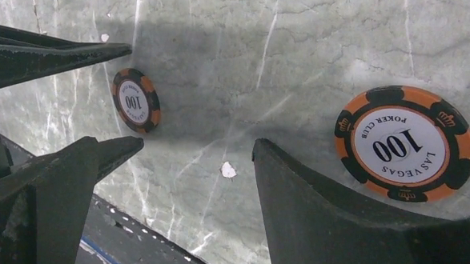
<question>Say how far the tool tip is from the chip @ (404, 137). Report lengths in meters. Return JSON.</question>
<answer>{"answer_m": 0.085}</answer>
